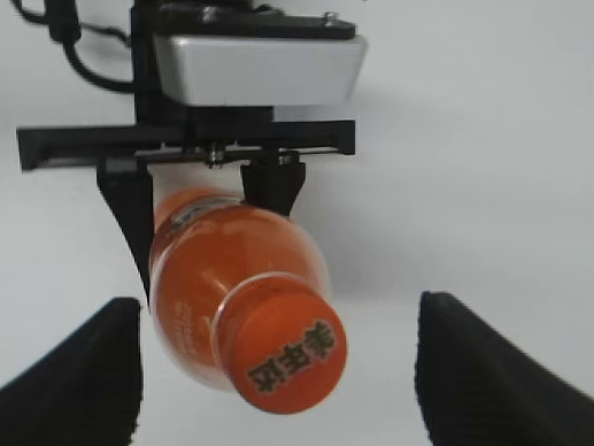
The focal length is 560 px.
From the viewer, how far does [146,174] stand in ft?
0.853

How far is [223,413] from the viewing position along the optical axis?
37.0 centimetres

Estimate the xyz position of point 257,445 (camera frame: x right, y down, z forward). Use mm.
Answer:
(-26, 148, 377)

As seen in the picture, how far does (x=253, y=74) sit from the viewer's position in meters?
0.190

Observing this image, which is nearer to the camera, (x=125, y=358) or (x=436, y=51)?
(x=125, y=358)

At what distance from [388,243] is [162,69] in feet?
0.770

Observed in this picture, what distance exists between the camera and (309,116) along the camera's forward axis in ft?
1.200

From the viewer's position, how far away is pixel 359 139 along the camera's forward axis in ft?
1.234

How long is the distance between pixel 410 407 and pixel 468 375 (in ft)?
1.077

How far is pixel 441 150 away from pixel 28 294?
281 millimetres

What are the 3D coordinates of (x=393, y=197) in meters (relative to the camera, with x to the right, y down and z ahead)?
(0.066, -0.018, 0.386)

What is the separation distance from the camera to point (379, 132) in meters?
0.379

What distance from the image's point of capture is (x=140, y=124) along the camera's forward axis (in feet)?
0.810

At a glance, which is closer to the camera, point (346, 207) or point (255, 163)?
point (255, 163)

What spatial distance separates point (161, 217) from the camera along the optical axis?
0.916 ft

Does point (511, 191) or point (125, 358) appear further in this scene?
point (511, 191)

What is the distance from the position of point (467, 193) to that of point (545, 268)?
3.32 inches

